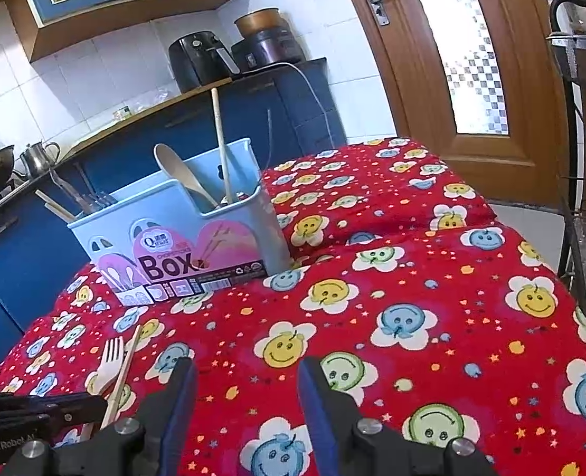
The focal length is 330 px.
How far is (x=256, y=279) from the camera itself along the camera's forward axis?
27.6 cm

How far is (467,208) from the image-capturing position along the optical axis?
0.277 meters

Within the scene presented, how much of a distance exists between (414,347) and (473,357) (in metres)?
0.034

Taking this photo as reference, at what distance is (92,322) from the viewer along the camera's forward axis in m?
0.295

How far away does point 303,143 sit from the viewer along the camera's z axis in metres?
1.390

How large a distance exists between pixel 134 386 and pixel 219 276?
0.390ft

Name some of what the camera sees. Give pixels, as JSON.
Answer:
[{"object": "wooden spoon", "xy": [181, 176]}]

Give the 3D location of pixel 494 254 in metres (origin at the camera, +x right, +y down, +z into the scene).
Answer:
(0.146, 0.006, 0.201)

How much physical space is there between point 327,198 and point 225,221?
155 millimetres

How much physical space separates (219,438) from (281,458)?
0.038 metres

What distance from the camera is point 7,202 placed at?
1.812ft

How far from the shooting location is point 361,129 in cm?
157.7

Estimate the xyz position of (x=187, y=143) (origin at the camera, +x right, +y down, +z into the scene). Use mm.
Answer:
(-321, -307, 953)

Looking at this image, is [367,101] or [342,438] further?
[367,101]

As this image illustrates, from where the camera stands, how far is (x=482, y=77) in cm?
107.3

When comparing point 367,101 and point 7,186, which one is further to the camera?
point 367,101

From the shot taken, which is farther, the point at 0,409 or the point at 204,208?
the point at 204,208

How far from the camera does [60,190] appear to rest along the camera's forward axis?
665 millimetres
